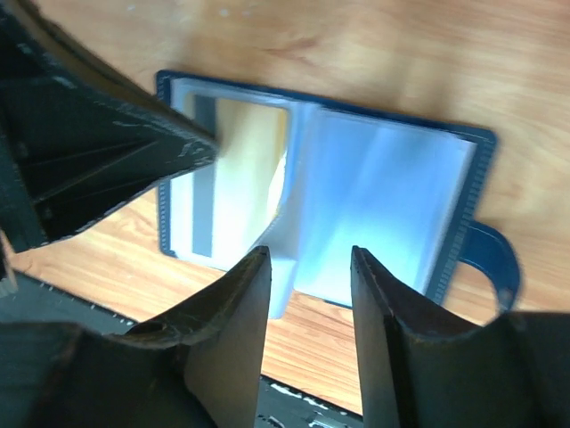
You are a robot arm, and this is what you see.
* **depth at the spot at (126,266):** 26.0 cm
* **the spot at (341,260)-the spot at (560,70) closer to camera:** the spot at (560,70)
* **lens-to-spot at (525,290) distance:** 17.2 cm
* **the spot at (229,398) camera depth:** 8.0 cm
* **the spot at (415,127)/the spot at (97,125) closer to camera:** the spot at (97,125)
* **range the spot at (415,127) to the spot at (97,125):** 12.0 cm
